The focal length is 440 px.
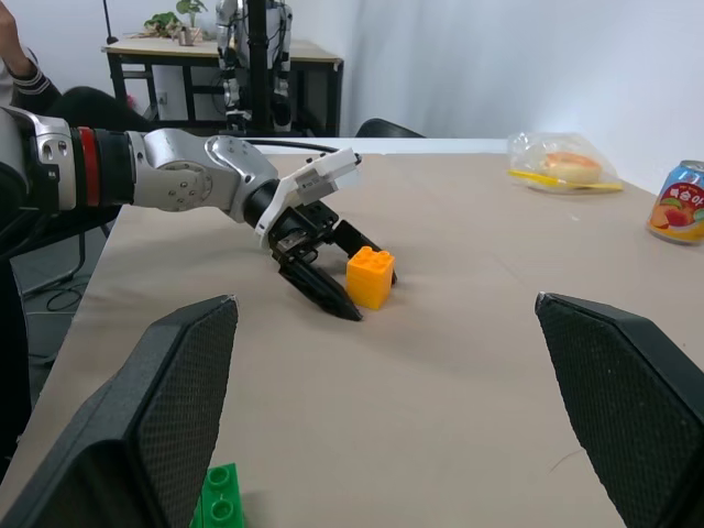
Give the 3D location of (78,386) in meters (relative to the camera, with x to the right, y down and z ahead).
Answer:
(-0.167, 0.078, 0.268)

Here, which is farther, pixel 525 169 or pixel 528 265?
pixel 525 169

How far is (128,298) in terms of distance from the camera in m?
0.345

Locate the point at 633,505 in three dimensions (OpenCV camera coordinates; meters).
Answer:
(0.046, 0.039, 0.069)

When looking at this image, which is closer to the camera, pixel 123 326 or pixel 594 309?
pixel 594 309

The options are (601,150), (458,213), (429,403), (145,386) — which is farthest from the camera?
(601,150)

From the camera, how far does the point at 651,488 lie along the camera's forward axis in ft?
0.214

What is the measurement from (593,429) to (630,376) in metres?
0.017

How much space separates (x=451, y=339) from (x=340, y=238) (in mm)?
135

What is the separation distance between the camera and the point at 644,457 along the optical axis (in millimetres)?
67

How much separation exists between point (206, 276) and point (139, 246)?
0.290ft

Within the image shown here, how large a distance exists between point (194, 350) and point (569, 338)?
0.241ft

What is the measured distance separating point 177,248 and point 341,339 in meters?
0.197

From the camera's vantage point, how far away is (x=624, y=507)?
0.234ft

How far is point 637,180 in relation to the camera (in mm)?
722

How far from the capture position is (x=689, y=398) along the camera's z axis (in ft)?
0.199

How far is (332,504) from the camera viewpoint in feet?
0.691

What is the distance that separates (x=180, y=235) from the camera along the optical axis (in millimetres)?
439

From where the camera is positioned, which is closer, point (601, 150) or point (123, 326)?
point (123, 326)

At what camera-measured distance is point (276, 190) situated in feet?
1.126

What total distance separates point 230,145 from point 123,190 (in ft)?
0.319

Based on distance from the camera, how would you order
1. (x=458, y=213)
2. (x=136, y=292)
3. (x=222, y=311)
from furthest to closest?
(x=458, y=213) > (x=136, y=292) > (x=222, y=311)

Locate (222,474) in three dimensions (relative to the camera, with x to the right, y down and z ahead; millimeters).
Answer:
(-53, 91, 185)
